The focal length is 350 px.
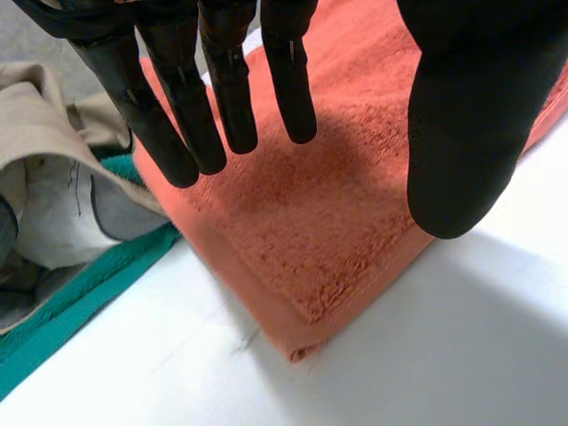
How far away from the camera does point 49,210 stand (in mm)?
234

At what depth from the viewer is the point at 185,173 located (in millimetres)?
126

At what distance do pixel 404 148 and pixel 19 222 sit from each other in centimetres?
26.6

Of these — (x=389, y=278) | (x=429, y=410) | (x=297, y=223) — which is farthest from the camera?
(x=297, y=223)

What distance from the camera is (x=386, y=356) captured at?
0.355 ft

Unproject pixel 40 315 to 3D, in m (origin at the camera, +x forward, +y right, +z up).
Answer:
(0.235, -0.166, -0.068)

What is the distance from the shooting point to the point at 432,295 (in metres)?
0.11

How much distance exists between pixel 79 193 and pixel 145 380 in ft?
0.40

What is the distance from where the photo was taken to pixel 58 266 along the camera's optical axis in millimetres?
276

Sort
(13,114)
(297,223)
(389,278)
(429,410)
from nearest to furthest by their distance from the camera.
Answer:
(429,410), (389,278), (297,223), (13,114)

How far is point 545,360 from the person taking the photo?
9.1 centimetres

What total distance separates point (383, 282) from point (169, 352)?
0.347 ft

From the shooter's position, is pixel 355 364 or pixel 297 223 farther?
pixel 297 223

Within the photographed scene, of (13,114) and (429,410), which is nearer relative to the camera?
(429,410)

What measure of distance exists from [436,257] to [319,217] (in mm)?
51

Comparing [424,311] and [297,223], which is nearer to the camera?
[424,311]

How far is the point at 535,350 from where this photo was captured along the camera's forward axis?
0.09 m

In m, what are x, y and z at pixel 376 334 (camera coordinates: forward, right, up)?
(0.114, 0.030, -0.039)

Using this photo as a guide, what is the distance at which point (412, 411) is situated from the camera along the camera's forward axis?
0.313 ft

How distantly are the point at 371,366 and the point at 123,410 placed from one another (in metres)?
0.12

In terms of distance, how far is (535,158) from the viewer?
127 millimetres

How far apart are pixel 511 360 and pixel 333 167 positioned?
0.10 metres

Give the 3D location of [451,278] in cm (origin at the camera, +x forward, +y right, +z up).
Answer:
(11.3, 5.4, -2.0)
